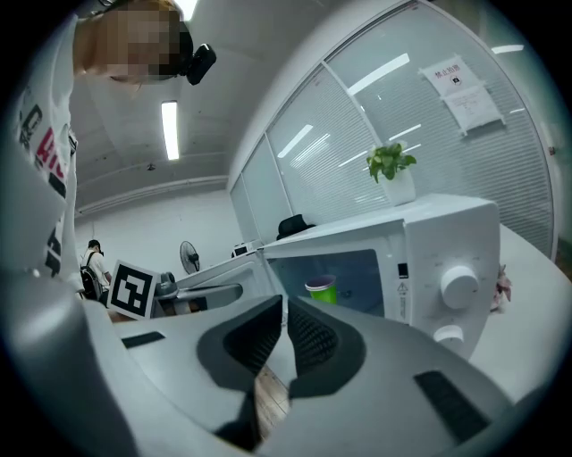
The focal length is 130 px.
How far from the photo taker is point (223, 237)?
318.2cm

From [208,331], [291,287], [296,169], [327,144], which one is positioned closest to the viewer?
[208,331]

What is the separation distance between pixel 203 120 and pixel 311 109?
97.90 inches

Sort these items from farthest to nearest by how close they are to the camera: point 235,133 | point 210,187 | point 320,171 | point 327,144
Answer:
point 210,187 → point 235,133 → point 320,171 → point 327,144

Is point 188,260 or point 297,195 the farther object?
point 188,260

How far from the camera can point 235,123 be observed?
2.176 m

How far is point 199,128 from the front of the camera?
220.3 centimetres

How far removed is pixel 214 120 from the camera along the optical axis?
7.147ft

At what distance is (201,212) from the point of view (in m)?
3.038

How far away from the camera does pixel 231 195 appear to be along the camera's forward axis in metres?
3.253

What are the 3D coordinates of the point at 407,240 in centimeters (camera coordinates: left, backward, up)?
(-12.1, -10.9, -1.2)

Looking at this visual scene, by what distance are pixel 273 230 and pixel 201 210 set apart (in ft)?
7.418

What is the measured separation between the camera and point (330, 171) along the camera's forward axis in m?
1.088

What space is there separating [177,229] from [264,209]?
2387 mm

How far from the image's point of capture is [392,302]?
0.152m

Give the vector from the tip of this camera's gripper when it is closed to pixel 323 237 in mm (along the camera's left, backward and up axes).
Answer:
(-65, -107, 39)

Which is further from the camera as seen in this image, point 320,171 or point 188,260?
point 188,260

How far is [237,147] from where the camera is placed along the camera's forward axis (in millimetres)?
2332

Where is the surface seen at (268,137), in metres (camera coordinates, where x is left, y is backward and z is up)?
(0.265, -1.593, 1.229)

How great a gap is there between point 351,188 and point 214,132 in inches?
127.86

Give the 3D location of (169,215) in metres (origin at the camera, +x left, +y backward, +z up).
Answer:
(2.920, -2.658, 0.334)

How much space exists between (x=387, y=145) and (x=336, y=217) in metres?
0.963

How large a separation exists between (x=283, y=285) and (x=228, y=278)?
167mm

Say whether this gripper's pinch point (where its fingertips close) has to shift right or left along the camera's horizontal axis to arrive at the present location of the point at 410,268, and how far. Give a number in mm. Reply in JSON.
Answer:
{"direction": "right", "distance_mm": 146}

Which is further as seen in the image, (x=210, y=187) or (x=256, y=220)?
(x=210, y=187)

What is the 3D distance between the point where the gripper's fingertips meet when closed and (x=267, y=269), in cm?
27.6

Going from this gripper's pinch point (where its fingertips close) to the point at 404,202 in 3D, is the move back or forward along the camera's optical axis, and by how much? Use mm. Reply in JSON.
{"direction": "forward", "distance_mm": 121}
